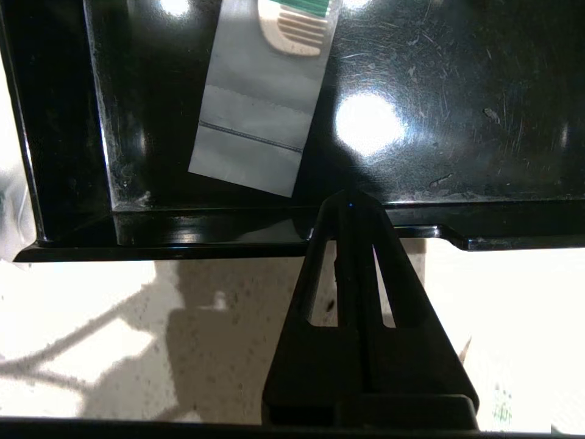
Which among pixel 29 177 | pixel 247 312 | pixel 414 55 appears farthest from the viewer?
pixel 247 312

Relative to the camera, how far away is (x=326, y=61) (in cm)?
15.1

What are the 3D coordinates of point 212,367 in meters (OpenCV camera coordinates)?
(-0.037, 0.070, 0.188)

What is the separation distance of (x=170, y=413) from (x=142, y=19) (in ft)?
0.572

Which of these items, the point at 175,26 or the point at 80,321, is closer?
the point at 175,26

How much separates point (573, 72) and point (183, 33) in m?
0.151

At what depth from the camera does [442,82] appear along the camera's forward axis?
150 mm

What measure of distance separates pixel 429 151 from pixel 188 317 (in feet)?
0.418

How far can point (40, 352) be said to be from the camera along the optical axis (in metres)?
0.188

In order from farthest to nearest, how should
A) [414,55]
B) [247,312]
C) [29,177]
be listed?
[247,312]
[414,55]
[29,177]

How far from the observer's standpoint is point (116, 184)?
0.161 metres

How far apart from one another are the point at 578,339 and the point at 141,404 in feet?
0.705

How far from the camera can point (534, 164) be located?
0.505ft

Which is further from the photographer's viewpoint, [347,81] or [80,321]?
[80,321]

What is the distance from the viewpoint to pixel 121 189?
0.530 feet

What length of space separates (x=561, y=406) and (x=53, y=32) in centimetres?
26.4

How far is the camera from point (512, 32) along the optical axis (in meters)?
0.145

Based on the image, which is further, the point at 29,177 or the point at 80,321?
the point at 80,321

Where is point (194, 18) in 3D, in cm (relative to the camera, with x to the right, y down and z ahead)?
(-3.7, -7.5, 15.1)

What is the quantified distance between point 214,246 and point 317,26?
3.58 inches

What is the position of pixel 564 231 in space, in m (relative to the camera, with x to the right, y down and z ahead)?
(0.087, 0.004, 0.120)

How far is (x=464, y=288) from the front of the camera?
17.9cm

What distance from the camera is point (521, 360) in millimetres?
181
